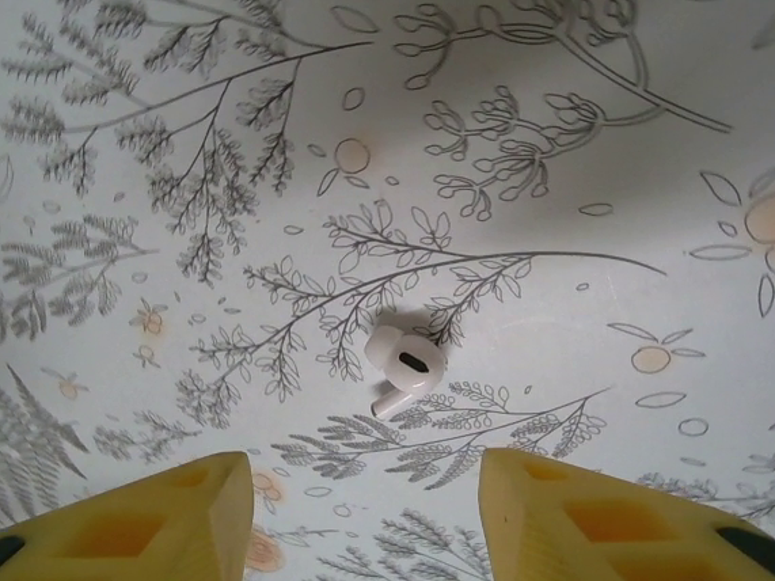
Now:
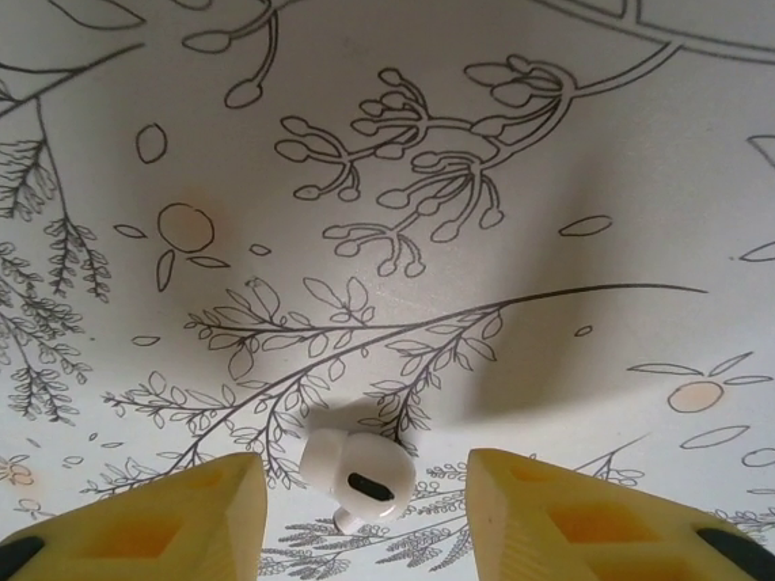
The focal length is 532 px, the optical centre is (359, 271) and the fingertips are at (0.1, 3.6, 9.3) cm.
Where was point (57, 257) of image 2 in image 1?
[263, 158]
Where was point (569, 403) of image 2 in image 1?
[563, 346]
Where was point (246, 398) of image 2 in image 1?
[342, 291]
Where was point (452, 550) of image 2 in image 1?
[448, 470]
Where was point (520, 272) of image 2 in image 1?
[549, 232]
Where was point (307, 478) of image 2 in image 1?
[361, 371]
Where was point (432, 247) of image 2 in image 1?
[498, 203]
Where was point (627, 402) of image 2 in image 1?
[603, 353]
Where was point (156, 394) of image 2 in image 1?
[282, 274]
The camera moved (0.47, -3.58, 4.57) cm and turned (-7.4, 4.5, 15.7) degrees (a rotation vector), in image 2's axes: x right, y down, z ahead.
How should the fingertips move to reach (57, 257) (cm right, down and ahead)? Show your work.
Same point in image 1: (263, 158)
Lens distortion: small
Corrected for the turn = (263, 158) rotated by (7.4, -4.5, -15.7) degrees = (177, 120)
Disparity in y = 120 - 257 = -137 px
Pixels from centre = 120 - 271 = -151 px
Depth = (focal length · move down - pixels from centre · move ahead) / disparity = (532 · (-3.58) - (-151) · 4.57) / (-137) = (-1904.56 - (-690.07)) / (-137) = -1214.49 / (-137) = 8.9 cm
Right of the camera = (x - centre x) · depth / focal length = (57 - 359) · 8.9 / 532 = -5.1 cm
Down from the camera = (y - centre y) · depth / focal length = (257 - 271) · 8.9 / 532 = -0.2 cm
Offset = (right, down, depth) - fingertips = (-5.1, -0.2, 8.9) - (0.1, 3.6, 9.3) = (-5.2, -3.8, -0.4) cm
Between the fingers? no
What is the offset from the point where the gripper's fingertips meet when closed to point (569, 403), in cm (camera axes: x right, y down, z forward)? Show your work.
Same point in image 1: (563, 346)
Lens distortion: small
Corrected for the turn = (563, 346) rotated by (7.4, -4.5, -15.7) degrees = (519, 226)
Disparity in y = 226 - 403 = -177 px
Pixels from centre = 226 - 271 = -45 px
Depth = (focal length · move down - pixels from centre · move ahead) / disparity = (532 · (-3.58) - (-45) · 4.57) / (-177) = (-1904.56 - (-205.65)) / (-177) = -1698.91 / (-177) = 9.6 cm
Right of the camera = (x - centre x) · depth / focal length = (569 - 359) · 9.6 / 532 = 3.8 cm
Down from the camera = (y - centre y) · depth / focal length = (403 - 271) · 9.6 / 532 = 2.4 cm
Offset = (right, down, depth) - fingertips = (3.8, 2.4, 9.6) - (0.1, 3.6, 9.3) = (3.7, -1.2, 0.3) cm
Between the fingers? maybe
